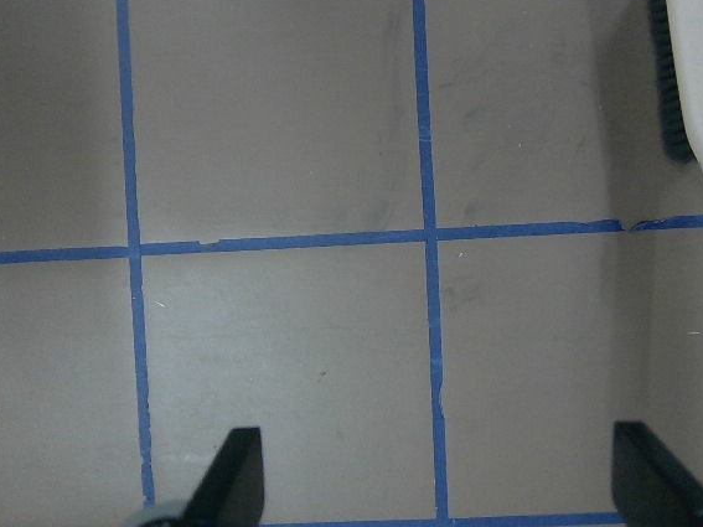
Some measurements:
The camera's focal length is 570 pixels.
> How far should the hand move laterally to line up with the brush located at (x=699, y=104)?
right by 205 mm
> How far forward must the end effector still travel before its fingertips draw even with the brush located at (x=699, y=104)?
roughly 257 mm
